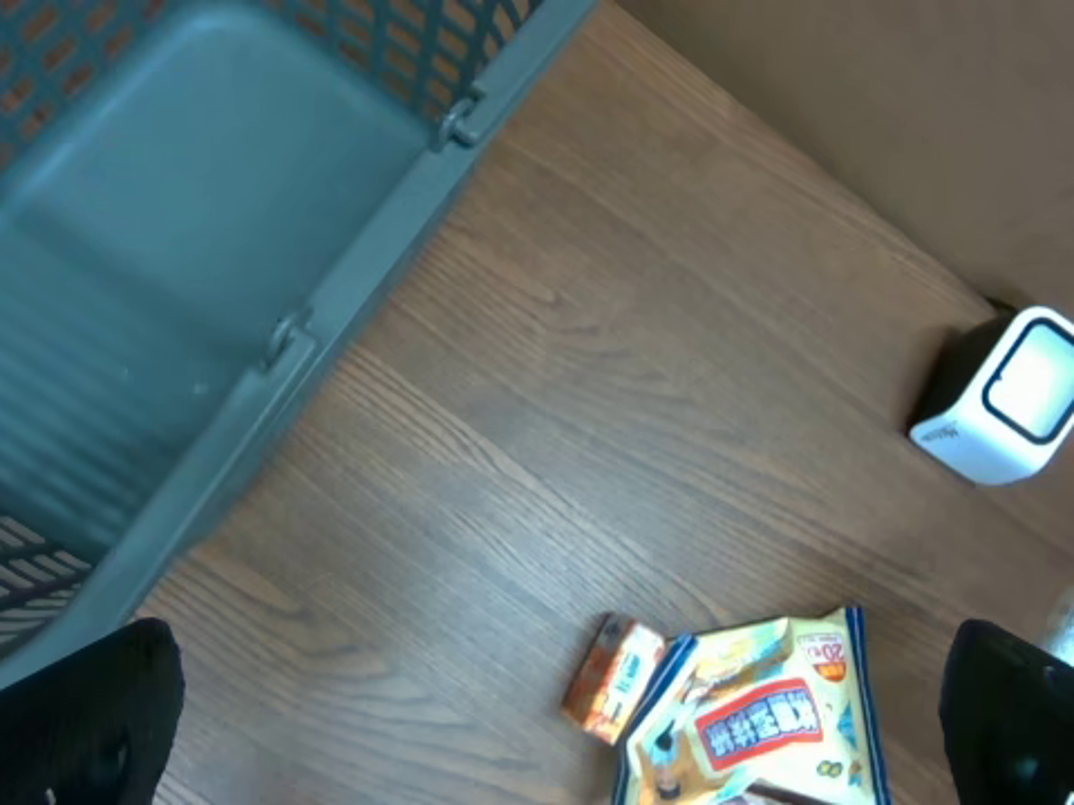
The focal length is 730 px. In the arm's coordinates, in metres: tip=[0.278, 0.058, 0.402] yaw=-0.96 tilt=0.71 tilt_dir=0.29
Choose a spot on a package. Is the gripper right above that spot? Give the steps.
Package: at (623, 658)
Going straight down, the gripper lands at: (381, 580)
Error right in the image ~ 0.156 m
Error up in the image ~ -0.049 m
Image right, in the arm's axes = (cos(yaw), sin(yaw)) = (cos(-0.96), sin(-0.96)) = (0.574, -0.819)
Image up, in the arm's axes = (-sin(yaw), cos(yaw)) = (0.819, 0.574)
Move = error right * image right + error up * image up = 0.156 * (0.574, -0.819) + (-0.049) * (0.819, 0.574) = (0.049, -0.156) m
Target = tip + move = (0.278, 0.058) + (0.049, -0.156) = (0.327, -0.098) m
Length of the move = sqrt(0.049**2 + (-0.156)**2) = 0.164 m
Lined up (within 0.02 m)? 0.164 >= 0.02, so no
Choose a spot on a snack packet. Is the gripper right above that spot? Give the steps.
Snack packet: at (752, 727)
Going straight down, the gripper lands at: (381, 580)
Error right in the image ~ 0.243 m
Error up in the image ~ -0.093 m
Image right, in the arm's axes = (cos(yaw), sin(yaw)) = (cos(-0.96), sin(-0.96)) = (0.574, -0.819)
Image up, in the arm's axes = (-sin(yaw), cos(yaw)) = (0.819, 0.574)
Move = error right * image right + error up * image up = 0.243 * (0.574, -0.819) + (-0.093) * (0.819, 0.574) = (0.063, -0.252) m
Target = tip + move = (0.278, 0.058) + (0.063, -0.252) = (0.341, -0.194) m
Length of the move = sqrt(0.063**2 + (-0.252)**2) = 0.260 m
Lined up (within 0.02 m)? 0.260 >= 0.02, so no
